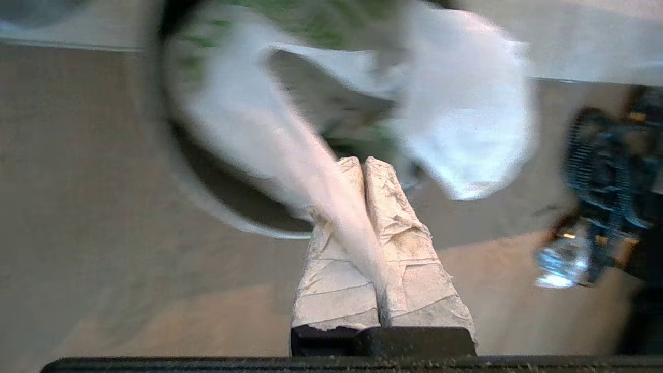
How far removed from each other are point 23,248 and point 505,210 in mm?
805

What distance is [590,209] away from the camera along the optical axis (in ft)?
2.479

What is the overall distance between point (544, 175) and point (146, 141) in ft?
2.441

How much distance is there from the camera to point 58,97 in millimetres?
389

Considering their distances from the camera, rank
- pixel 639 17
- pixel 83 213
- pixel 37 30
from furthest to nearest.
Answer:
pixel 639 17 → pixel 83 213 → pixel 37 30

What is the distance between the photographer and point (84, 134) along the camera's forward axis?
41.1 centimetres

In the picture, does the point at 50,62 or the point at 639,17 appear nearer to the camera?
the point at 50,62

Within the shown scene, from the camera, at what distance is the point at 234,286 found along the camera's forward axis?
1.886ft

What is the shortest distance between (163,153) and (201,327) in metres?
0.307

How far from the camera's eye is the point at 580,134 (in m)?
0.674

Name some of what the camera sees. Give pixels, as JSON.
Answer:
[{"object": "trash bag", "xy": [290, 155]}]

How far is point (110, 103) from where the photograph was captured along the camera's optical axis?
0.413 metres

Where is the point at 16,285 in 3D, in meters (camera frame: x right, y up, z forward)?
(-0.412, -0.126, 0.432)

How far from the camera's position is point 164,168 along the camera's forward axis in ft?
1.522

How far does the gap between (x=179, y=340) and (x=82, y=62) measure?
1.443ft

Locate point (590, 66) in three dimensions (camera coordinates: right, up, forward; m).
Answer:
(0.493, 0.234, 0.631)

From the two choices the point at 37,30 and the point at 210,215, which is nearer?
the point at 37,30

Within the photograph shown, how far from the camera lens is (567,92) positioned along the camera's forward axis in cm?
63.9
